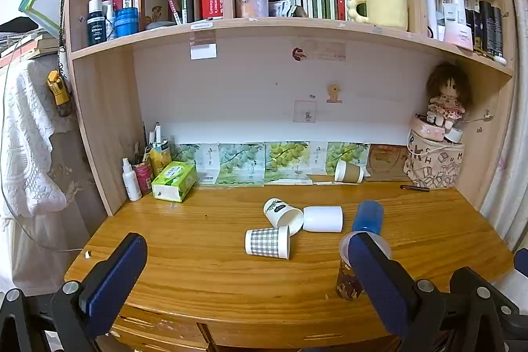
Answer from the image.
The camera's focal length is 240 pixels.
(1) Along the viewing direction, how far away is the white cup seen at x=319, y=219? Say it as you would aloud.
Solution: Fifty centimetres
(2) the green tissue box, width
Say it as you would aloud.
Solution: Ten centimetres
